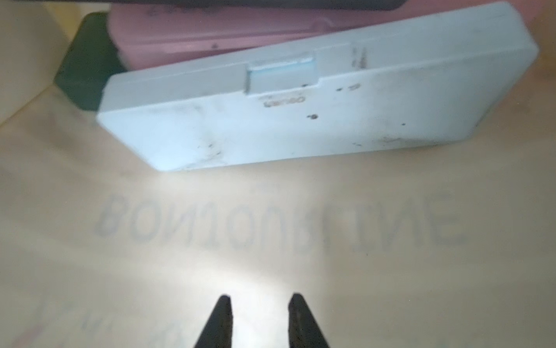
which one is more distant the pale blue pencil case at (304, 123) or point (208, 151) Answer: point (208, 151)
Tell which is farther away: point (468, 56) or the pink case at (223, 34). Answer: the pink case at (223, 34)
Where along the depth axis is point (434, 118), counting from the camera? Answer in centimetres. Answer: 14.6 cm
Who's farther from the camera here, point (303, 313) or point (255, 128)? Answer: point (255, 128)
I'm trying to figure out if point (302, 302) or point (261, 5) is closer to the camera. Which? Answer: point (302, 302)
